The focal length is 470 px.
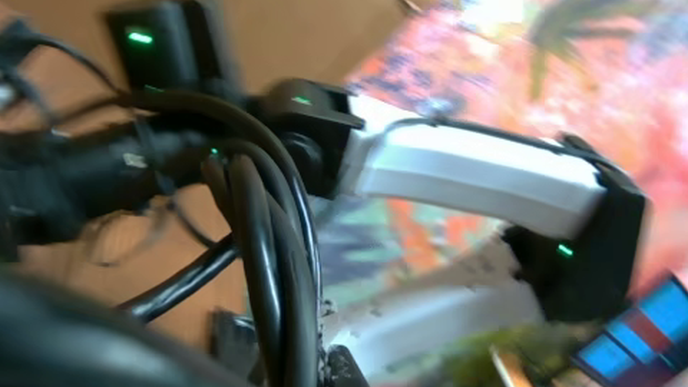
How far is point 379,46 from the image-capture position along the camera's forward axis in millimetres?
834

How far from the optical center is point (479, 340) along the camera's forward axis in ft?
4.754

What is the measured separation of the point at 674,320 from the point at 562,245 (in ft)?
4.108

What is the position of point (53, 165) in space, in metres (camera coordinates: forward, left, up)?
(0.247, 0.160, 0.016)

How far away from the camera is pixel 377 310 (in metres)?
0.415

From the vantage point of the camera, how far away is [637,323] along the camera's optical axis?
1.308m

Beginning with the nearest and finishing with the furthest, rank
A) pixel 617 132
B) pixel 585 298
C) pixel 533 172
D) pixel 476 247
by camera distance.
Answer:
pixel 533 172 → pixel 585 298 → pixel 476 247 → pixel 617 132

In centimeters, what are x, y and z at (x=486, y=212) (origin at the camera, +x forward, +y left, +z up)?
(34.3, -10.2, -1.4)

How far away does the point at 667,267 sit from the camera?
1.367 m

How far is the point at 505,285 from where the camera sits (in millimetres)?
381

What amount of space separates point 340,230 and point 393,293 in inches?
27.19

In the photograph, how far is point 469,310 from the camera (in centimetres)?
39.4

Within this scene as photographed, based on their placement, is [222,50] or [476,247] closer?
[222,50]

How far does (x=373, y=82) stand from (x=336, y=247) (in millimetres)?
433

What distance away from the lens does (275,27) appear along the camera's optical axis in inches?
30.79

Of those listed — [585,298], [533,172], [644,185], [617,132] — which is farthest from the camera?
[644,185]

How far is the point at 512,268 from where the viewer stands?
1.268 ft

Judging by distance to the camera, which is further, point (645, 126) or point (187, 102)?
point (645, 126)

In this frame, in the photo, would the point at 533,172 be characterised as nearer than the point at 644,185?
Yes

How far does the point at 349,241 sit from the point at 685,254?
3.190 feet

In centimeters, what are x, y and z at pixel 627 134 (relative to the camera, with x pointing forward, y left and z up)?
(105.8, -62.1, 13.1)

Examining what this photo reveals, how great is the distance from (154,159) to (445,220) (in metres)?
0.940

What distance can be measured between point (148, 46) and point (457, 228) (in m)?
0.995
